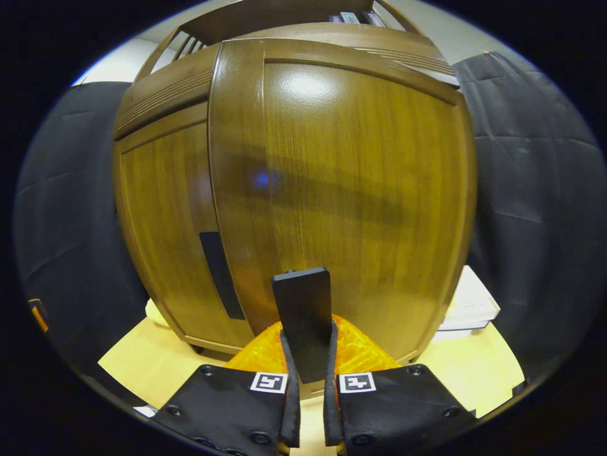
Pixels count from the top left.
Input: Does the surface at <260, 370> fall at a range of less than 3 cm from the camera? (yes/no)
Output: No.
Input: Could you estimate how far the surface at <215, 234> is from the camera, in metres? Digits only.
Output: 0.200
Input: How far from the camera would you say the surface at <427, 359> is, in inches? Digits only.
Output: 13.0
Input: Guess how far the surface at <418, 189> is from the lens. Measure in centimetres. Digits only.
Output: 17.6
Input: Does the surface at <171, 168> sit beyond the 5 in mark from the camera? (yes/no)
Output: Yes.
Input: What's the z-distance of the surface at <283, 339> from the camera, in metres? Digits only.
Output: 0.103
